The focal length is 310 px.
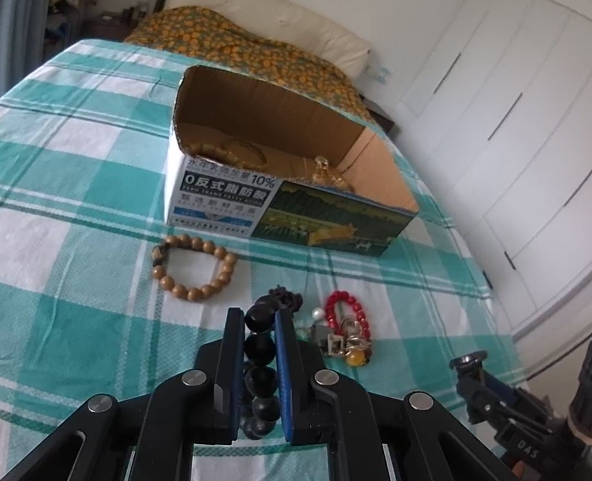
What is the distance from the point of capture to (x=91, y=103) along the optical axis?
1.075ft

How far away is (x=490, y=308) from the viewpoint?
47.8cm

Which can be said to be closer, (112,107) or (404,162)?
(112,107)

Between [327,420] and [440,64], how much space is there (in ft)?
10.160

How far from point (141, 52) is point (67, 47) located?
171.3 centimetres

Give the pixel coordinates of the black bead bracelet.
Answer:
(260, 348)

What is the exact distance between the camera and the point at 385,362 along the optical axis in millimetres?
284

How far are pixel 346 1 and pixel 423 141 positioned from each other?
1368 mm

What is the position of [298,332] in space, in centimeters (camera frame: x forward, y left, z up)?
(25.8, -0.3, -7.9)

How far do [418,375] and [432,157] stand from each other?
2468 mm

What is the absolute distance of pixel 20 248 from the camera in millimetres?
170

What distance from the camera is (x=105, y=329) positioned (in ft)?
0.579

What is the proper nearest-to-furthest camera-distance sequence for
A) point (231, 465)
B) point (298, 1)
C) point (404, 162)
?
point (231, 465)
point (404, 162)
point (298, 1)

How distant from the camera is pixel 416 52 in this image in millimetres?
2371

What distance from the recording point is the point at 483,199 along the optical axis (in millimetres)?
1907

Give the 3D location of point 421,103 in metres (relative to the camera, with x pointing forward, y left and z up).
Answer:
(2.516, -1.210, 1.264)

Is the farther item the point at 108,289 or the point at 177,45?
the point at 177,45

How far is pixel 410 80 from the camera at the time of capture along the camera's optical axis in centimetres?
260.7
